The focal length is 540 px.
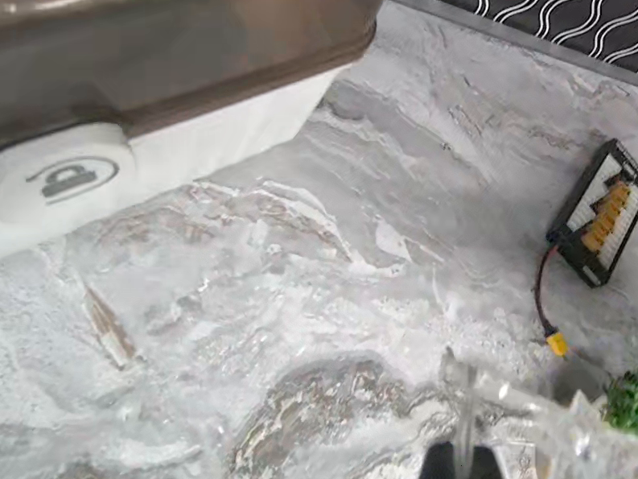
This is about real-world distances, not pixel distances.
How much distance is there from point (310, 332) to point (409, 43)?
259 millimetres

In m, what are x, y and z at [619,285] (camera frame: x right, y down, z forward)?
(0.290, 0.044, 0.477)

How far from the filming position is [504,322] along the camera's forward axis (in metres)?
0.434

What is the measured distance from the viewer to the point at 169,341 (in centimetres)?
37.1

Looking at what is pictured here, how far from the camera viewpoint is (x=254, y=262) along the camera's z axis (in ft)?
1.299

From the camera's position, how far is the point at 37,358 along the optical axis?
1.161 ft

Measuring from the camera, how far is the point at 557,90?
0.523 m

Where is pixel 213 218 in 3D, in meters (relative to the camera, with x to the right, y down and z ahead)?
(-0.065, -0.016, 0.397)

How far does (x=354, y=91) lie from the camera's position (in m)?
0.453

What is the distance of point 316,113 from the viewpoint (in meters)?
0.438

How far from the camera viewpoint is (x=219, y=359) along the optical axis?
375 millimetres

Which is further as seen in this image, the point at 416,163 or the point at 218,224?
the point at 416,163

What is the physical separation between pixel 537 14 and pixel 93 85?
0.486m

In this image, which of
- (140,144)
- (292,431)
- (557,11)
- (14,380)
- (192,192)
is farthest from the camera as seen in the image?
(557,11)

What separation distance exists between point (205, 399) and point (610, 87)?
0.502m

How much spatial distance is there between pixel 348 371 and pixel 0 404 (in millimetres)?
185

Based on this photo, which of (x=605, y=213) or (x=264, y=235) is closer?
(x=264, y=235)

